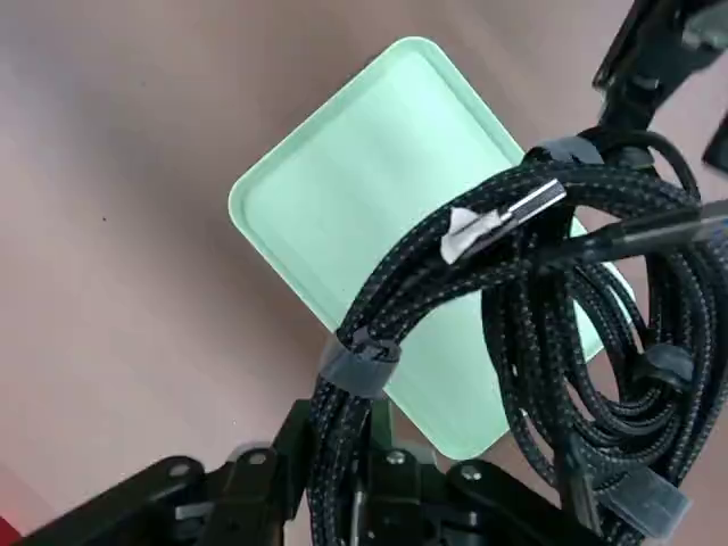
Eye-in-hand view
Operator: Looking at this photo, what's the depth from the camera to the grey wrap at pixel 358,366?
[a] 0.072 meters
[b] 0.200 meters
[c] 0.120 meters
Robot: c
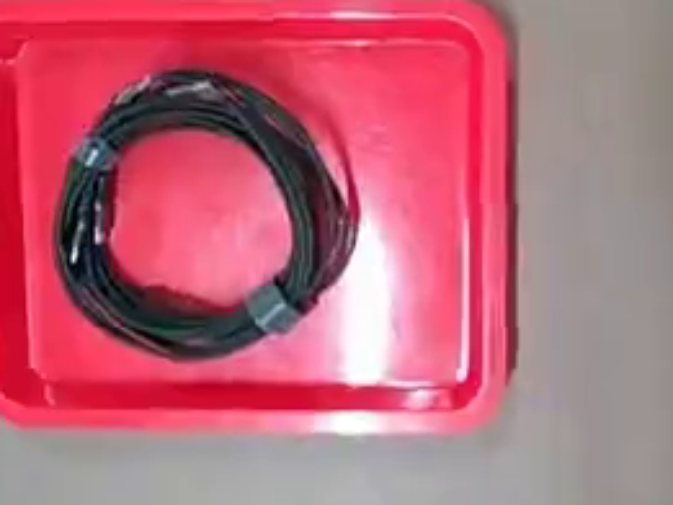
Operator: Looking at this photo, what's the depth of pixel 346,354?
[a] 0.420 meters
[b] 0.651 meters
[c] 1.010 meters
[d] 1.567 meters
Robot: b
